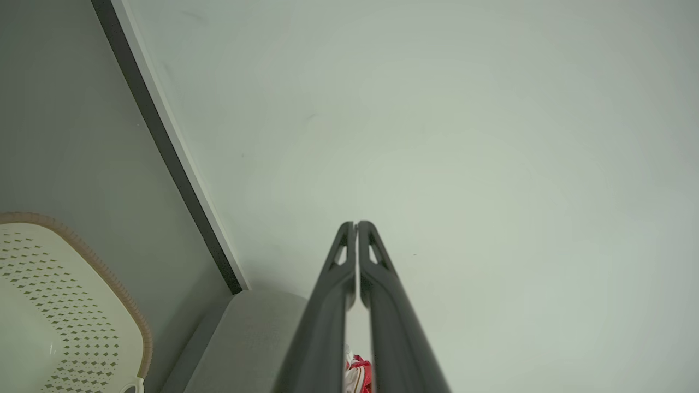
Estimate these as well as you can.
Question: Could you estimate how far point (158, 272) is from the camera?
Answer: It's about 59.9 centimetres away.

Question: For this image, determine the depth of point (306, 259).
Answer: Somewhere near 80.2 centimetres.

Question: Of point (479, 374) and point (262, 185), which lies nearer to the camera?
Answer: Point (262, 185) sits closer.

Question: Give the depth of point (508, 114) relative to the camera.
Answer: Roughly 54.8 centimetres from the viewpoint.

Question: Could you estimate how far point (53, 127) is from the camera?
Answer: That's 40.3 centimetres.

Question: What distance is point (200, 191) from the camera at?
Answer: About 68.1 centimetres.

